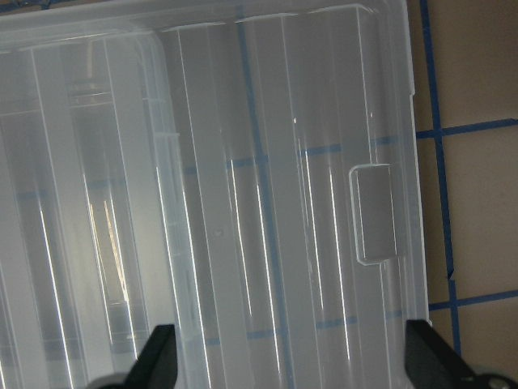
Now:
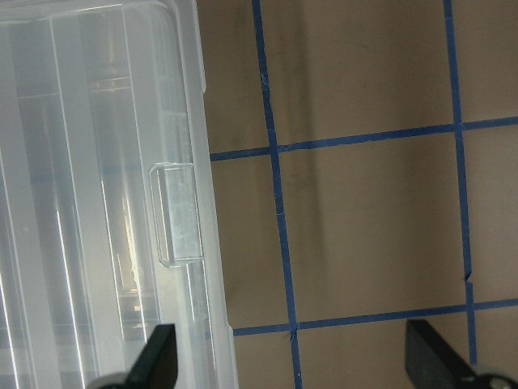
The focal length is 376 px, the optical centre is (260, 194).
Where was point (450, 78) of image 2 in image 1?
[428, 84]
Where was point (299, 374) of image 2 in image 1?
[290, 378]
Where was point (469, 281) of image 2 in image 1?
[452, 279]
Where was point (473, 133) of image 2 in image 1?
[451, 138]
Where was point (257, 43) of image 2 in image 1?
[239, 53]
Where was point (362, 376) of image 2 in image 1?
[351, 376]
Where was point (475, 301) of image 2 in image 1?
[458, 298]
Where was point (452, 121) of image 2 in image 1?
[432, 127]
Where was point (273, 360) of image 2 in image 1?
[264, 365]
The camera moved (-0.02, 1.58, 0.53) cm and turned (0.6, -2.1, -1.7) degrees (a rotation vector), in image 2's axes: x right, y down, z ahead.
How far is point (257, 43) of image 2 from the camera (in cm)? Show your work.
Same point in image 1: (239, 53)
Lens distortion: small
Corrected for the turn = (239, 53) rotated by (-0.6, 2.1, 1.7) degrees = (257, 57)
Shift in y = 57 − 43 = 14 px
Pixels from centre = 57 − 194 = -137 px
Depth = (focal length × move down − pixels from centre × move ahead) / shift = (376 × 1.58 − (-137) × 0.53) / 14 = (594.08 − (-72.61)) / 14 = 666.69 / 14 = 47.6 cm
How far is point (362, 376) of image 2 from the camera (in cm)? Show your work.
Same point in image 1: (351, 376)
Lens distortion: small
Corrected for the turn = (351, 376) rotated by (-0.6, 2.1, 1.7) degrees = (361, 385)
Shift in y = 385 − 376 = 9 px, too small to triangulate
Estimated depth ≈ 51.5 cm
